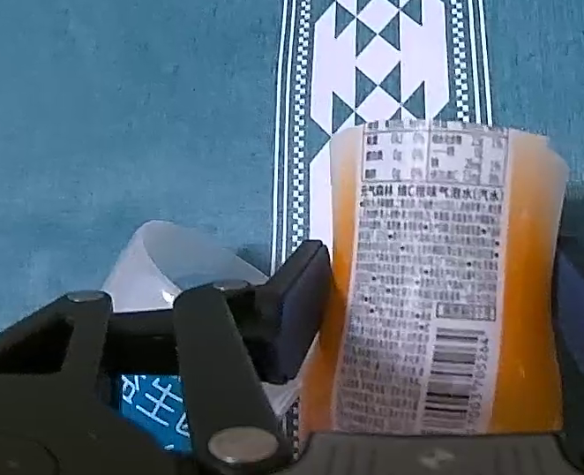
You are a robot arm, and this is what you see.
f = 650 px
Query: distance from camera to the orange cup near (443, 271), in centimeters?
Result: 11.5 cm from the camera.
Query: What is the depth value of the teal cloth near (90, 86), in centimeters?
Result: Around 25.6 cm.
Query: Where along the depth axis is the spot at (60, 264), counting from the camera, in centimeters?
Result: Estimated at 24.6 cm.
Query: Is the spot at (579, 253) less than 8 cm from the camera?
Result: no
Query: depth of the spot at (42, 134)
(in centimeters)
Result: 26.3 cm or so.
